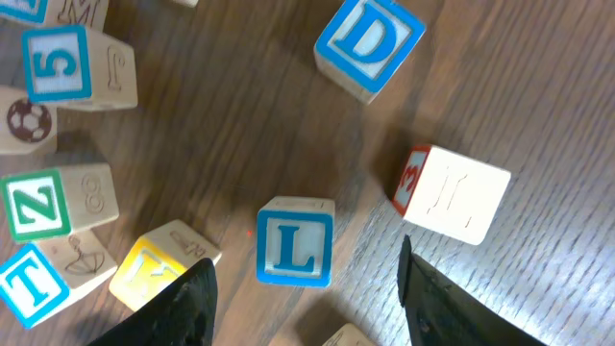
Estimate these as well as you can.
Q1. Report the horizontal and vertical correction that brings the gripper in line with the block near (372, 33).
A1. Along its own axes, the gripper should go toward the block near (372, 33) by 1.0 inches to the right and 2.8 inches up.

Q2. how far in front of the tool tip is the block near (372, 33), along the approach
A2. The fingertips would draw level with the block near (372, 33) after a forward move of 2.0 inches.

